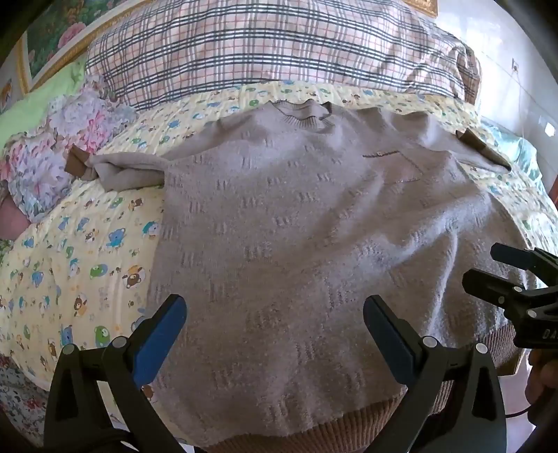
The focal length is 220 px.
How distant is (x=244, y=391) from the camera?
0.120 metres

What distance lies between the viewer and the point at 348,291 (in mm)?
165

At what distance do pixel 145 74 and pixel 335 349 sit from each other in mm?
751

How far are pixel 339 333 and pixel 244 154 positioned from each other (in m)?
0.252

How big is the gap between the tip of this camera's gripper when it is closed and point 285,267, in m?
0.058

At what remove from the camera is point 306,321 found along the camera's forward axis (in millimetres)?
155

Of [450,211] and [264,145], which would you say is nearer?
[450,211]

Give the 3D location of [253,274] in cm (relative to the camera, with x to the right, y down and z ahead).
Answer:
(-1.9, 3.6, 18.3)

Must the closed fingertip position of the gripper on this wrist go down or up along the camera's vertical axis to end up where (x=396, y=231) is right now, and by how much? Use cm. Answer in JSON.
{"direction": "up", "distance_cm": 3.6}

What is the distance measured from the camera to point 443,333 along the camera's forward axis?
13.7cm

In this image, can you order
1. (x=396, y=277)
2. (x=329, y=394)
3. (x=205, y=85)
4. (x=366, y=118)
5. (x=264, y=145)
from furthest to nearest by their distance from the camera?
1. (x=205, y=85)
2. (x=366, y=118)
3. (x=264, y=145)
4. (x=396, y=277)
5. (x=329, y=394)

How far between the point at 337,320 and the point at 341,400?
6.8 cm

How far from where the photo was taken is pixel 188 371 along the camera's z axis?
134 mm

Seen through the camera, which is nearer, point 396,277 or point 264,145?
point 396,277

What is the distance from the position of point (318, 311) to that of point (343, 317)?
0.021 m

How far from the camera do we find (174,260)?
0.200 meters

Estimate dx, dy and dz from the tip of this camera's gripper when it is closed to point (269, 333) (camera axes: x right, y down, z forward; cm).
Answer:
(-0.4, 4.1, 1.9)

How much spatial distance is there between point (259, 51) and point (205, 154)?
420 millimetres

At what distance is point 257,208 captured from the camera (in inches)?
9.48

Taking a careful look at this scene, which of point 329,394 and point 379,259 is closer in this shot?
point 329,394

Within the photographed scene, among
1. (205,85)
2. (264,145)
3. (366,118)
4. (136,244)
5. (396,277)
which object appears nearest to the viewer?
(396,277)

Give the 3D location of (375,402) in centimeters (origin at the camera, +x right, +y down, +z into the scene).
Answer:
(7.9, 13.5, 11.7)

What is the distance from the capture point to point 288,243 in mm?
207

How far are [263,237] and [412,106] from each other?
603 millimetres

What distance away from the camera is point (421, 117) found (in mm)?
359

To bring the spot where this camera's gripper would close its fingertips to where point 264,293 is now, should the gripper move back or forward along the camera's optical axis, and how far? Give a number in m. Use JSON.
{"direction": "forward", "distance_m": 0.040}

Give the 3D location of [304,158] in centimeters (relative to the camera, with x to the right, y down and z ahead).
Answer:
(4.3, -10.8, 29.8)
